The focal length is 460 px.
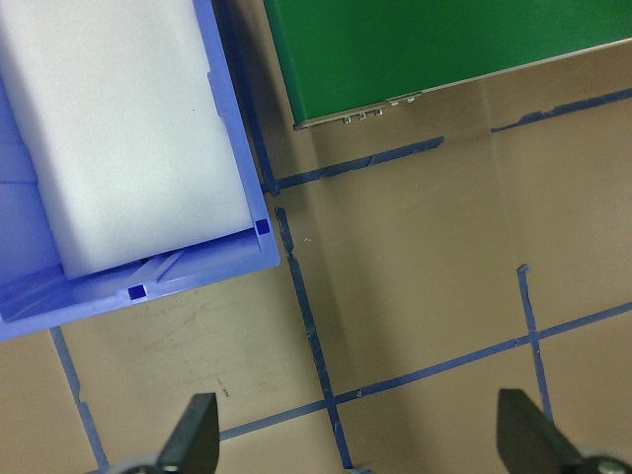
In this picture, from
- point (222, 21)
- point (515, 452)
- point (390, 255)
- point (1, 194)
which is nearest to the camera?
point (515, 452)

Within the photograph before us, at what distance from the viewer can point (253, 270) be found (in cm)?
32.6

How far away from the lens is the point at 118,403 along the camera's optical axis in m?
0.46

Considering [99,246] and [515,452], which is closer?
[515,452]

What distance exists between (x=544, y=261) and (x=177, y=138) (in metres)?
0.40

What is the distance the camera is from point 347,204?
1.534 feet

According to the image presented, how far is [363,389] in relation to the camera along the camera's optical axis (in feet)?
1.62

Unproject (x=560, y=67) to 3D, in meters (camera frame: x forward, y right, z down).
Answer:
(0.478, 0.252, -0.178)

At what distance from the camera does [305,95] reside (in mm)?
381

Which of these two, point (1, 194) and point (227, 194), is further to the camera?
point (227, 194)

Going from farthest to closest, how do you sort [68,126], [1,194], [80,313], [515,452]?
[68,126] > [1,194] > [80,313] > [515,452]

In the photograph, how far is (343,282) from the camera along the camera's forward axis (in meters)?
0.48

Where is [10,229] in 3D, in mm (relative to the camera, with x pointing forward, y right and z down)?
(343, -233, -6)

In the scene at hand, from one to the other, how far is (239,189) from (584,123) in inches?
14.65

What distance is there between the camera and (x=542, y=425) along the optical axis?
4.65 inches

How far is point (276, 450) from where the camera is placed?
0.49 metres

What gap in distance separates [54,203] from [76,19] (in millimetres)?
159

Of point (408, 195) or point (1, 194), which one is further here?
point (408, 195)

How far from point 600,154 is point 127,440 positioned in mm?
586

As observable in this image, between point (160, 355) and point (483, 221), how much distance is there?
0.36 meters

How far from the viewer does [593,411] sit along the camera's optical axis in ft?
1.75

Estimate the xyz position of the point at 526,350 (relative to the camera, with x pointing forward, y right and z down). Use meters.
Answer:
(0.514, 0.233, 0.127)

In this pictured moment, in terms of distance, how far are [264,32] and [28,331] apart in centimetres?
32.4
